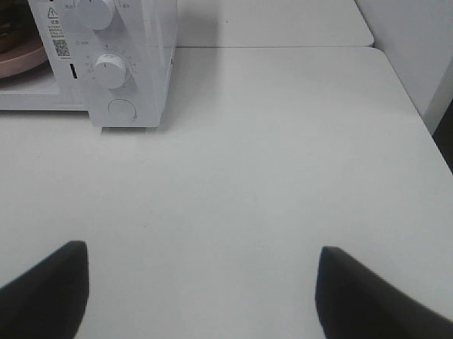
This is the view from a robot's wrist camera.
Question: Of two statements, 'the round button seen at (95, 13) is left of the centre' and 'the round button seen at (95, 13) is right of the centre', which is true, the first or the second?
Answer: the first

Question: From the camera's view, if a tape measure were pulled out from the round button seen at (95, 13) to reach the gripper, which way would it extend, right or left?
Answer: right

